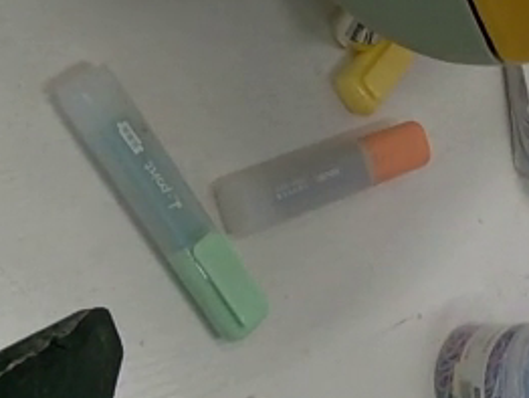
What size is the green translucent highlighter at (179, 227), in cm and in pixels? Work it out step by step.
Actual size ≈ 12.0 cm
Edges: (69, 68), (251, 331)
Apparent size = √((251 − 69)² + (331 − 68)²) = 320 px
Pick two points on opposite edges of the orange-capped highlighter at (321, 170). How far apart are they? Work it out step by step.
Actual size ≈ 2.5 cm
Edges: (313, 146), (332, 200)
Apparent size = √((332 − 313)² + (200 − 146)²) = 57 px
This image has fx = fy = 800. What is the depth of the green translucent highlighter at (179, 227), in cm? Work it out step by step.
Depth = focal length × actual size / apparent size = 800 × 12.0 / 320 = 30.0 cm
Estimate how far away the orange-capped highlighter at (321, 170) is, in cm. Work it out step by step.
Depth = focal length × actual size / apparent size = 800 × 2.5 / 57 = 35.1 cm
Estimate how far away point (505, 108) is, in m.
0.467
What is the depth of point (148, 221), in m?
0.299
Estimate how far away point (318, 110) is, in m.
0.370
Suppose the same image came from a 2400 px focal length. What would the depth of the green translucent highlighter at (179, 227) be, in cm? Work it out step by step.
Depth = focal length × actual size / apparent size = 2400 × 12.0 / 320 = 90.0 cm
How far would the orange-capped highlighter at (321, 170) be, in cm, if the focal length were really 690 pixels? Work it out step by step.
Depth = focal length × actual size / apparent size = 690 × 2.5 / 57 = 30.3 cm
